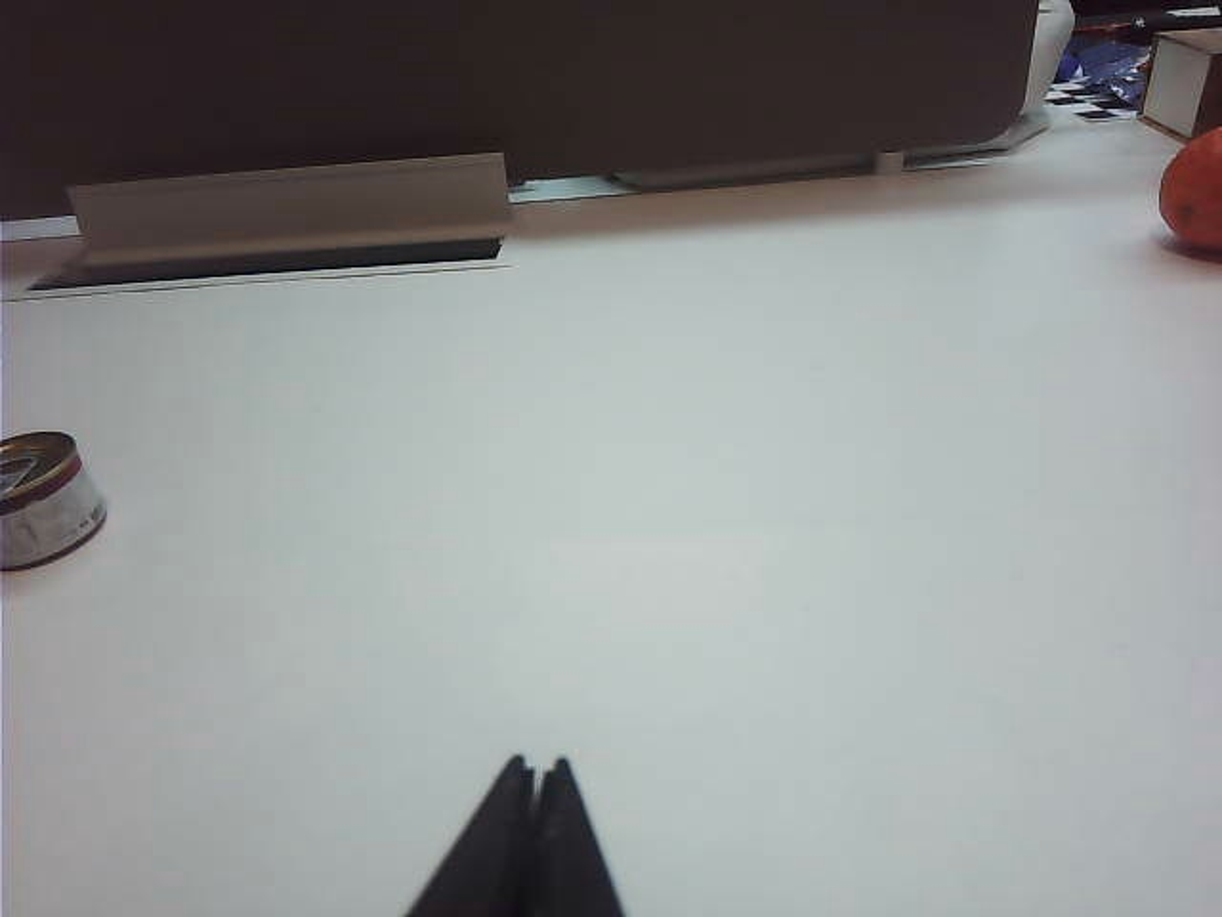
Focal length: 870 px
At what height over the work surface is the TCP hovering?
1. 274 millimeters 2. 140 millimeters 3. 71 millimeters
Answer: 2.
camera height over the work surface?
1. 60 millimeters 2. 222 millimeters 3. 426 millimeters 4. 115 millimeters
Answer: 2.
